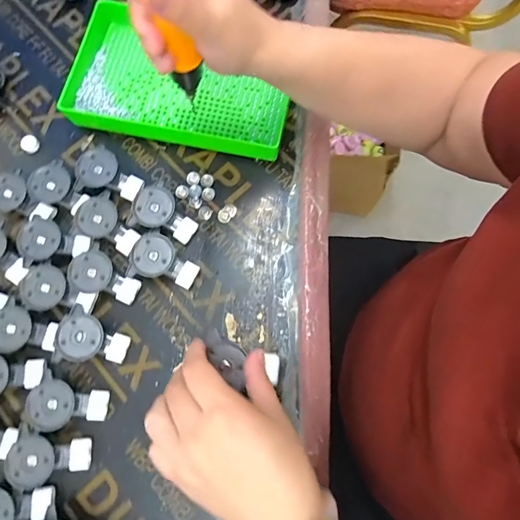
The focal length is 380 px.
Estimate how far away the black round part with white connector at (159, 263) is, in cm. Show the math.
Edge pixels: (134, 244), (196, 278)
True size: about 7.2 cm
Size in pixels = sqrt((196 - 134)^2 + (278 - 244)^2) = 71 px
Distance = focal length * true size / size in pixels = 380 * 7.2 / 71 = 38.5 cm
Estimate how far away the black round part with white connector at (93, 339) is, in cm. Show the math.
Edge pixels: (58, 325), (123, 362)
True size: about 7.3 cm
Size in pixels = sqrt((123 - 58)^2 + (362 - 325)^2) = 75 px
Distance = focal length * true size / size in pixels = 380 * 7.3 / 75 = 37.0 cm
